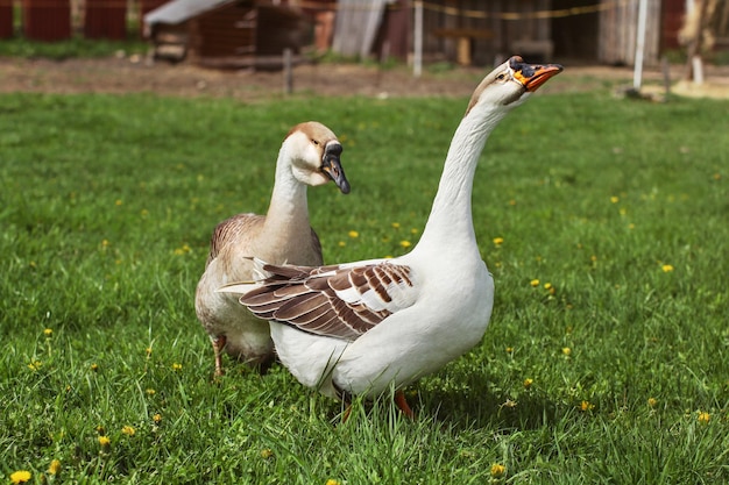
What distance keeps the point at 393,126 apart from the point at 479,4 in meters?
12.9

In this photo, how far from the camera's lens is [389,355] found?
3.48m

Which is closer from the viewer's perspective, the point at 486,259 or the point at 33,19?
the point at 486,259

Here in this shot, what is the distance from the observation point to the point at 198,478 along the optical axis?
3.32 metres

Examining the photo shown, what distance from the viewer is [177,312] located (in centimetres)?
540

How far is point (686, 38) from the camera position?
20.1m

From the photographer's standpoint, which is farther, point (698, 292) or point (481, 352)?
point (698, 292)

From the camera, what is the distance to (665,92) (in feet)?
61.3

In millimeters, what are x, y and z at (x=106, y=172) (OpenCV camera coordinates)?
(-3163, -857, 10664)

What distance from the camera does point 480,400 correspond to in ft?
13.5

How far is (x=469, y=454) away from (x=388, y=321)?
0.61 meters

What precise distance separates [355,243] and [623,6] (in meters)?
21.5

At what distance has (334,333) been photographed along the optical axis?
3.60 m

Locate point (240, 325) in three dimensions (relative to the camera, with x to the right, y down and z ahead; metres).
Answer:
(-0.62, 0.41, 4.33)

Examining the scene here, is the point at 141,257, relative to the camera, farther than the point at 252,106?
No

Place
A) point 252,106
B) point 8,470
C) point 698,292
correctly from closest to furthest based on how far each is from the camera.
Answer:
point 8,470 → point 698,292 → point 252,106

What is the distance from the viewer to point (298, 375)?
3.74 meters

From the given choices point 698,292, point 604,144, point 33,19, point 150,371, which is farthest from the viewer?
point 33,19

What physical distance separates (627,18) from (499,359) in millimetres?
23826

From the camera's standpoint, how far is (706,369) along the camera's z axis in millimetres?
4598

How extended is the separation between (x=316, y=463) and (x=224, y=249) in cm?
157

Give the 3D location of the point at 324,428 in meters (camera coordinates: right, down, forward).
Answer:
(-0.17, 0.78, 3.66)

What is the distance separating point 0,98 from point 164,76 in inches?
254
